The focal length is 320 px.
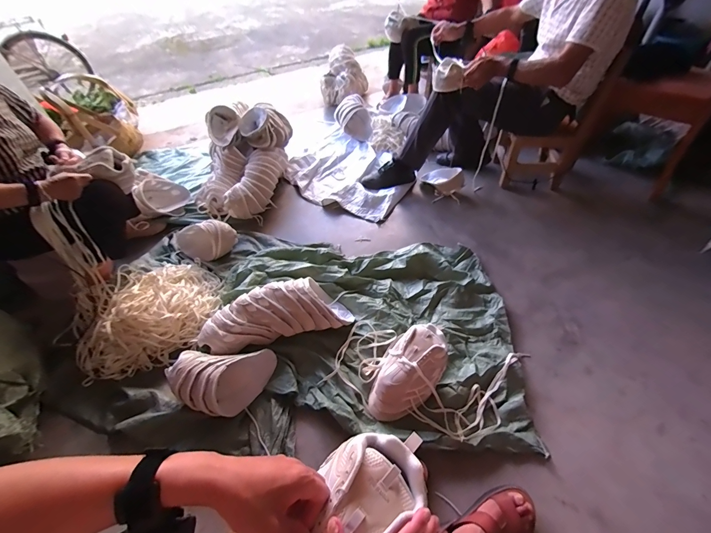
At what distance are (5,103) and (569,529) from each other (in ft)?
6.187

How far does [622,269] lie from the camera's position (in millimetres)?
1220

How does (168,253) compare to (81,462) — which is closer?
(81,462)

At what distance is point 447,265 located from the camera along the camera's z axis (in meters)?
1.195

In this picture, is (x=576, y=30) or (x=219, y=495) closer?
(x=219, y=495)

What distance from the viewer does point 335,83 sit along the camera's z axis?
2.144 metres

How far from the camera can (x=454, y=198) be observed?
155.6 cm

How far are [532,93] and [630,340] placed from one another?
3.145 ft

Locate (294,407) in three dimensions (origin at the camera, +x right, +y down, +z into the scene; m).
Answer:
(-0.175, 0.405, 0.915)

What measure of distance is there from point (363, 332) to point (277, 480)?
28.86 inches

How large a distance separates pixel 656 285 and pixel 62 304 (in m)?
2.177

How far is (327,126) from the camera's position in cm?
208.3

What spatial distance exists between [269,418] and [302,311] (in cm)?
31.7

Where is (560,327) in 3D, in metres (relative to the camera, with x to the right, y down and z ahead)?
(0.703, 0.211, 1.098)

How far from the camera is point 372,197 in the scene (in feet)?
5.037

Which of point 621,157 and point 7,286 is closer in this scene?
point 7,286

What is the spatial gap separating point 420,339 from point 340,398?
28.1cm

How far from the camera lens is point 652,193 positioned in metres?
1.467

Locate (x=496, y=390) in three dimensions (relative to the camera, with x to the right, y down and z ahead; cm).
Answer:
(41.6, 36.5, 93.9)

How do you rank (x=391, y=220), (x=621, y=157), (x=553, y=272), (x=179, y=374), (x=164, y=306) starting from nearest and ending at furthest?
1. (x=179, y=374)
2. (x=164, y=306)
3. (x=553, y=272)
4. (x=391, y=220)
5. (x=621, y=157)

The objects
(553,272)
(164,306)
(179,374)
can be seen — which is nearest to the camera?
(179,374)

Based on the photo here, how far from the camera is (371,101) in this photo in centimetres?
236.9

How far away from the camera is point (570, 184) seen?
1568mm
